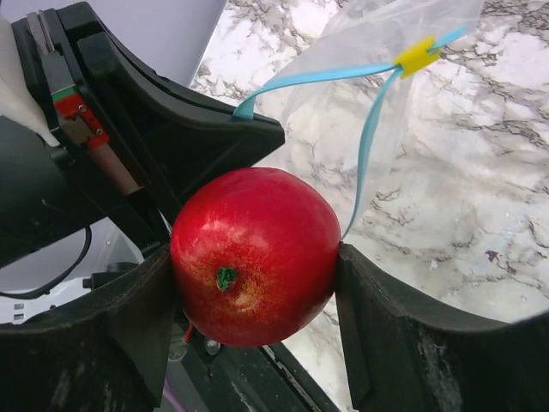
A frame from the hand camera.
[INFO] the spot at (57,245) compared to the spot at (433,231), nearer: spot at (433,231)
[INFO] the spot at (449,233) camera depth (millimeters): 294
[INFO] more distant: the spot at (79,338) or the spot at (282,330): spot at (282,330)
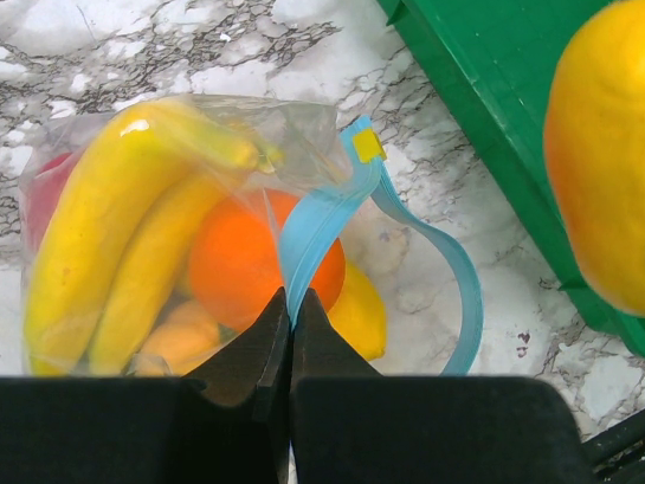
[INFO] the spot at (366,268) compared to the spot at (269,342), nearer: spot at (269,342)
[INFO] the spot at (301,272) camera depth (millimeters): 125
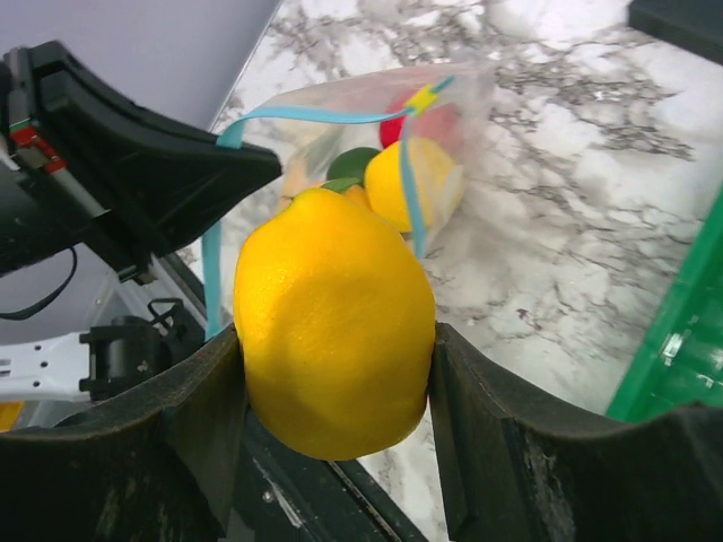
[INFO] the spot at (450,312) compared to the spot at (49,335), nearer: spot at (450,312)
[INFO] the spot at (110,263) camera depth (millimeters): 215
